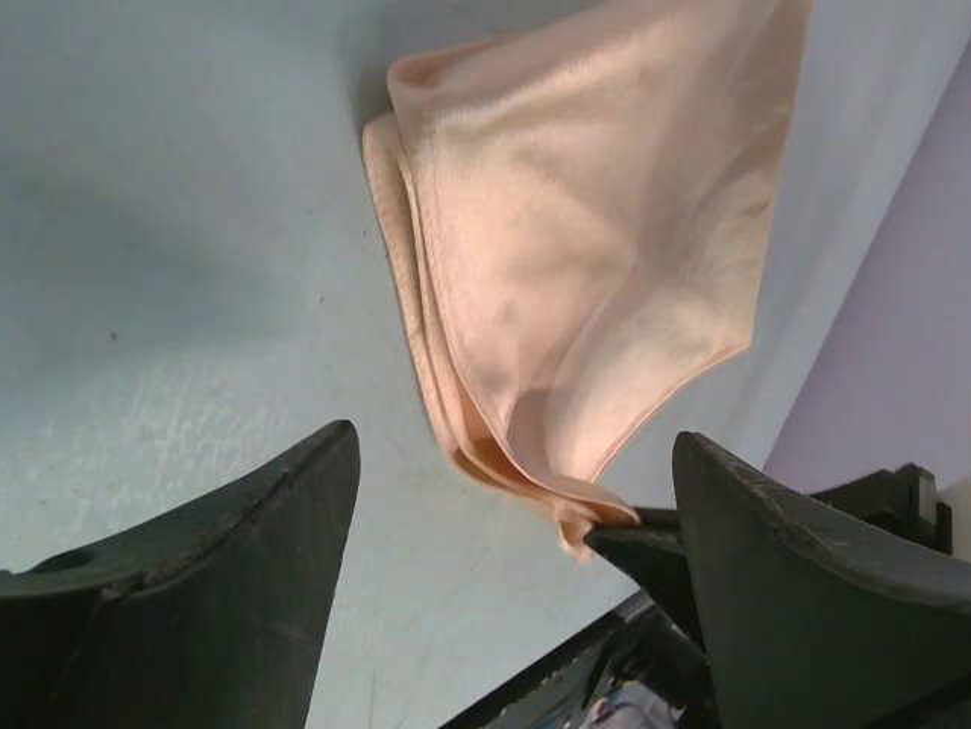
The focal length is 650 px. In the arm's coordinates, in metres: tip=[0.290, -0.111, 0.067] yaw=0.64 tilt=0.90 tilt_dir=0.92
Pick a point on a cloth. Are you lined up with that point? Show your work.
Cloth: pixel (574, 148)
Spot straight below the gripper: (347, 347)
Gap right in the picture ≈ 0.094 m
Gap up in the picture ≈ 0.031 m
Picture right, in the arm's axes = (cos(yaw), sin(yaw)) = (cos(0.64), sin(0.64)) = (0.802, 0.597)
Picture up, in the arm's axes = (-sin(yaw), cos(yaw)) = (-0.597, 0.802)
Move = gap right × picture right + gap up × picture up = 0.094 × (0.802, 0.597) + 0.031 × (-0.597, 0.802) = (0.057, 0.081) m
New position = tip + move = (0.290, -0.111) + (0.057, 0.081) = (0.347, -0.030) m
Distance to move = √(0.057² + 0.081²) = 0.099 m
Lined up (within 0.02 m)? 0.099 ≥ 0.02, so no
